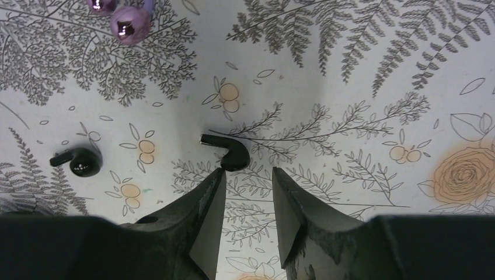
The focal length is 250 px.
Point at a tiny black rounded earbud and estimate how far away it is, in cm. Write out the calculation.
Pixel: (84, 164)
Endpoints: (61, 154), (100, 169)
Size in pixels = sqrt((100 - 61)**2 + (169 - 154)**2) = 42 px
True size ~ 2.5 cm
Distance from the camera = focal length * true size / size in pixels = 250 * 2.5 / 42 = 14.9 cm
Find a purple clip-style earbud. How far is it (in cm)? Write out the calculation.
Pixel: (131, 17)
Endpoints: (111, 31), (151, 18)
Size in pixels = sqrt((151 - 111)**2 + (31 - 18)**2) = 42 px
True size ~ 1.9 cm
Distance from the camera = focal length * true size / size in pixels = 250 * 1.9 / 42 = 11.3 cm
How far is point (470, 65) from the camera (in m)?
0.127
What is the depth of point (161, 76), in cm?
13.5
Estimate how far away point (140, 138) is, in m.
0.150
